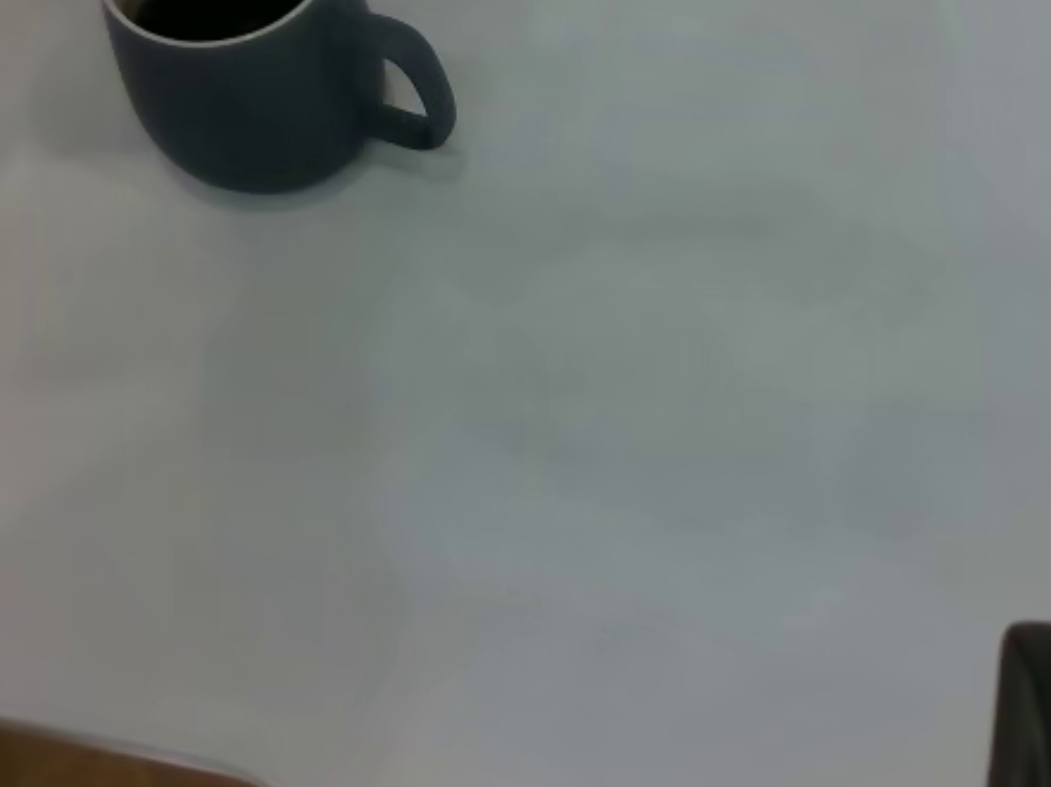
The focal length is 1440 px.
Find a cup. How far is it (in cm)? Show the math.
Location: (253, 55)
Endpoints: (120, 75), (365, 0)
Size in the image = sqrt((365 - 120)^2 + (75 - 0)^2) = 256 px
Real size: about 9.3 cm
Distance = focal length * real size / size in the image = 1440 * 9.3 / 256 = 52.3 cm
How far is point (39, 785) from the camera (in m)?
0.48
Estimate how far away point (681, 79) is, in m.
0.60
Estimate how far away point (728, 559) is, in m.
0.49
